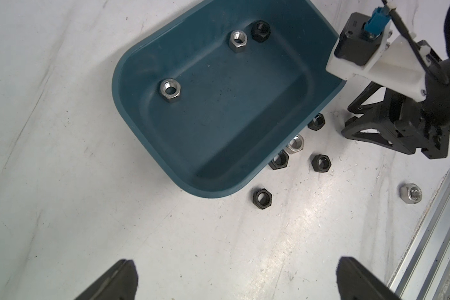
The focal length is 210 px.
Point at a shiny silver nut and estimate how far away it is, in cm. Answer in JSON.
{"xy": [170, 90], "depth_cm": 26.5}
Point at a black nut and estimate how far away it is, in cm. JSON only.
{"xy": [261, 29], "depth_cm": 30.0}
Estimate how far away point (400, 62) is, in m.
0.186
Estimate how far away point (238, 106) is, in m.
0.278
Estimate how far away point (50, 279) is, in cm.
20.9
